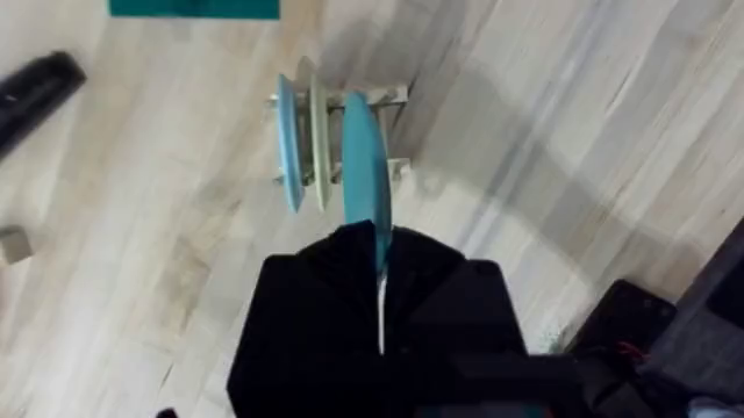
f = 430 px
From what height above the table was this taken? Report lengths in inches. 16.3
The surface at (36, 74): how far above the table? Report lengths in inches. 1.3
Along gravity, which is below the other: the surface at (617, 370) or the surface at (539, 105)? surface at (539, 105)
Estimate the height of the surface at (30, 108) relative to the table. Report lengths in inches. 0.9
